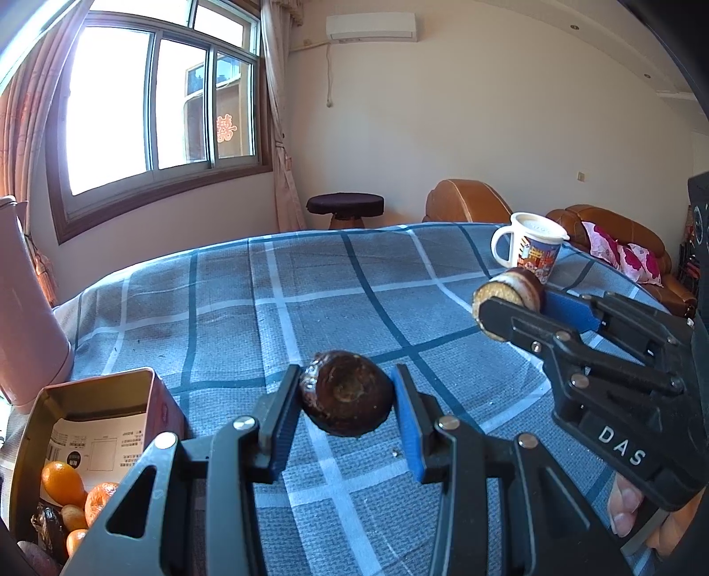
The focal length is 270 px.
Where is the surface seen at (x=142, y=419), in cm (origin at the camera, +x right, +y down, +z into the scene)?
(-16.4, 9.3, 15.7)

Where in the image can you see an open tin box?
[95,398]

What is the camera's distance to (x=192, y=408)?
180 mm

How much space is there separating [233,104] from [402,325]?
7.366ft

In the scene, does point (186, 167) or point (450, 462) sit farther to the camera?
point (186, 167)

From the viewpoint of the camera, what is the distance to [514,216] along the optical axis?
35.5 centimetres

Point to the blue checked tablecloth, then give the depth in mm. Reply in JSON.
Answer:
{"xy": [274, 310], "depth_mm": 281}

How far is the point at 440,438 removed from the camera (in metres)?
0.073

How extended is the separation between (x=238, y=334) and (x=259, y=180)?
6.607 ft

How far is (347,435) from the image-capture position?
9.5 centimetres

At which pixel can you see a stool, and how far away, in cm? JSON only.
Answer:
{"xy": [346, 208], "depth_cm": 189.2}

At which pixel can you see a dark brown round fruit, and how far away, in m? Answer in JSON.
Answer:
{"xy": [346, 391], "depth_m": 0.100}

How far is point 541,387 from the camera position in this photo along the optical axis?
18.5 centimetres

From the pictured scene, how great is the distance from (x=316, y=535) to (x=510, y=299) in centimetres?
15.9

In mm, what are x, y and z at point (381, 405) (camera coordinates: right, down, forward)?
(13, 40, 99)

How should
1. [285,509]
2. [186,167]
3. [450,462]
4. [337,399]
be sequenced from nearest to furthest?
1. [450,462]
2. [337,399]
3. [285,509]
4. [186,167]

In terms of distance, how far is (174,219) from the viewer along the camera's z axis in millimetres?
1138

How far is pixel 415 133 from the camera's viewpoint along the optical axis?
194.3 centimetres

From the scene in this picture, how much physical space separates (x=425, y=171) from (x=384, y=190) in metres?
0.414

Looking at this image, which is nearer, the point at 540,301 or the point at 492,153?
the point at 540,301

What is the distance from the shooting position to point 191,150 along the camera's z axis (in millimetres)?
1256
